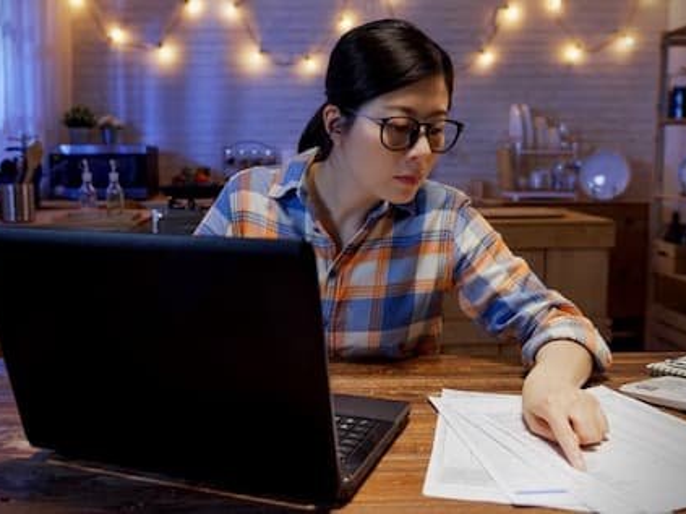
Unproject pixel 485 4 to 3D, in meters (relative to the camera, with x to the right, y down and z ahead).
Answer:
(0.85, -1.50, 4.78)

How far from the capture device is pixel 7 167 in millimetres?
2980

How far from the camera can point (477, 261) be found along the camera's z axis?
1399mm

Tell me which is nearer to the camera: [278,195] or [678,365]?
[678,365]

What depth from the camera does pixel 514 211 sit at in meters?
3.33

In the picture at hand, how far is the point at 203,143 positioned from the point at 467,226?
3.50 meters

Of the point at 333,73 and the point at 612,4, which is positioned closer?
the point at 333,73

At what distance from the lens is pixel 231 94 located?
4702mm

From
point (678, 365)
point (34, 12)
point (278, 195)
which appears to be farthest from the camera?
point (34, 12)

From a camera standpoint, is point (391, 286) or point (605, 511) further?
point (391, 286)

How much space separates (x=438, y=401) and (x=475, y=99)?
3.99 m

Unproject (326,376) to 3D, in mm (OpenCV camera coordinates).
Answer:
(-13, 99, 655)

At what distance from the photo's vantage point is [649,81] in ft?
16.2

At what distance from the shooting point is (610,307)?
4638 millimetres

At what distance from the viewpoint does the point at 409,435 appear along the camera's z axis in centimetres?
93

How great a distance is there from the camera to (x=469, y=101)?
190 inches

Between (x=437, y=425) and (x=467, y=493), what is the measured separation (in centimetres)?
19

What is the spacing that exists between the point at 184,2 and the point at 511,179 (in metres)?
2.18

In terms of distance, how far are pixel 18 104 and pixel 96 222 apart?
1.21 meters

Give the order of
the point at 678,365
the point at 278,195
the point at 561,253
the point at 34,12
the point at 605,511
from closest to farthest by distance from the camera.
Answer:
the point at 605,511 < the point at 678,365 < the point at 278,195 < the point at 561,253 < the point at 34,12

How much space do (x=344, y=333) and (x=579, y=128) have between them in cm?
391

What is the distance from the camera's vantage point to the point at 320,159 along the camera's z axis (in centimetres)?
154

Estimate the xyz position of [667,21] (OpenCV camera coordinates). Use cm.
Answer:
(196, -142, 490)
